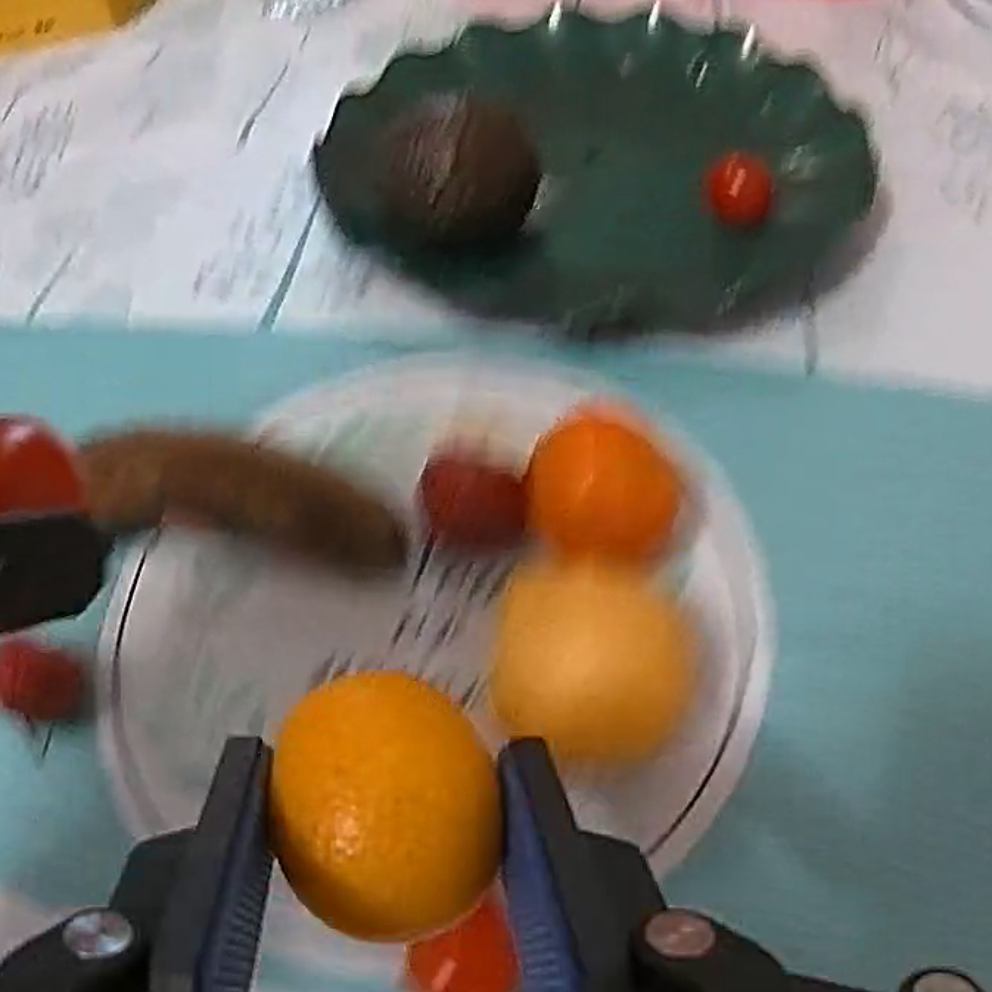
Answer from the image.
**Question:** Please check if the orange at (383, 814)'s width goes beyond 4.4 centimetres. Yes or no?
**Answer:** No

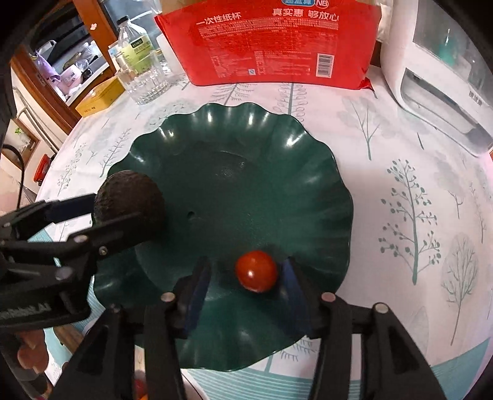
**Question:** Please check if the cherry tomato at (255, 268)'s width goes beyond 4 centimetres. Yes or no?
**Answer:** No

